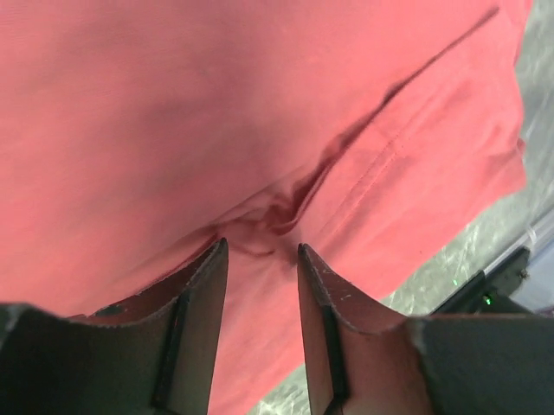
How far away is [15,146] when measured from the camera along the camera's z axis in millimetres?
108

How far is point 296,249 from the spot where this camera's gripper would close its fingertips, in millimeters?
38

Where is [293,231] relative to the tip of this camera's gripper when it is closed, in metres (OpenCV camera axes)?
(0.015, -0.007, 0.024)

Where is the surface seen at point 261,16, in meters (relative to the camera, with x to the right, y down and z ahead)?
(-0.005, -0.072, 0.125)

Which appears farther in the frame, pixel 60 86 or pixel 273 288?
pixel 273 288

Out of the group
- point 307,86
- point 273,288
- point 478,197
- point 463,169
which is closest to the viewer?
point 307,86

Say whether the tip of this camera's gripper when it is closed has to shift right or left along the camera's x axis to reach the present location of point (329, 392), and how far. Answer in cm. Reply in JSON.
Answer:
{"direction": "right", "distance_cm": 1.7}

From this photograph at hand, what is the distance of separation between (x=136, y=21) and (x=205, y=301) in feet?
0.305

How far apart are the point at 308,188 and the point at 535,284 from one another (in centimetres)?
51.3

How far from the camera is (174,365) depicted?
73 mm

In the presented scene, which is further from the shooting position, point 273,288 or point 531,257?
point 531,257

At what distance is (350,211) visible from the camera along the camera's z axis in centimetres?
19.3

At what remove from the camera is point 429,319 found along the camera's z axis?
0.033 meters

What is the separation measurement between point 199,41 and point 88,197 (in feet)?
0.232

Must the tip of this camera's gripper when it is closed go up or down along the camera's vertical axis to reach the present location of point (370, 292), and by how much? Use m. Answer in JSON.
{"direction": "down", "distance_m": 0.042}

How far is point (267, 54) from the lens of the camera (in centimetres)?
13.1

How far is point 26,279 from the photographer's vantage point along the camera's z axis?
4.98 inches

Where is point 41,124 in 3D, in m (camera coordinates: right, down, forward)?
(-0.076, -0.028, 0.109)

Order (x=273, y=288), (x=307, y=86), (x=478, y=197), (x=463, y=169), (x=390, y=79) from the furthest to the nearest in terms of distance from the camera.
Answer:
1. (x=478, y=197)
2. (x=463, y=169)
3. (x=273, y=288)
4. (x=390, y=79)
5. (x=307, y=86)

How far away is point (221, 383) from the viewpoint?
0.209 meters

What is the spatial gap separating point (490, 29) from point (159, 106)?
0.604ft

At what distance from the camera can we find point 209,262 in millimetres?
115

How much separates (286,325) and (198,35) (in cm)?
17.6

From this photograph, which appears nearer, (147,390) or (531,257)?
(147,390)

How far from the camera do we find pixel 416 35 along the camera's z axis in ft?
0.546

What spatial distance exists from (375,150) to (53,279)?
16.3cm

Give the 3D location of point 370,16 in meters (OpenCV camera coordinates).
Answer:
(0.041, -0.084, 0.146)
